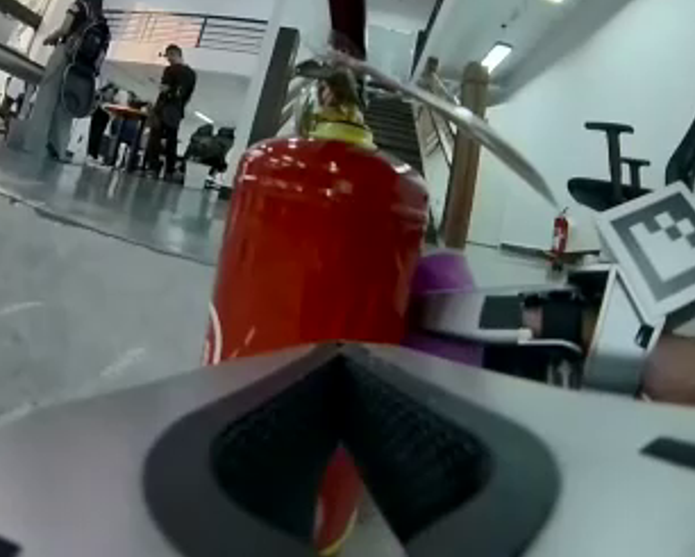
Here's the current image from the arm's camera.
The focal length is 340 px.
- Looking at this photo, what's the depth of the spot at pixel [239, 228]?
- approx. 0.19 meters
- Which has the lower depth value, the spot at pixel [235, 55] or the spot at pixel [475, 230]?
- the spot at pixel [475, 230]
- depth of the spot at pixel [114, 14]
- approx. 5.04 meters
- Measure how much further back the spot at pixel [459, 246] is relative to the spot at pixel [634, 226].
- approx. 1.99 meters
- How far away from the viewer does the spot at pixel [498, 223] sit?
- approx. 4.05 meters
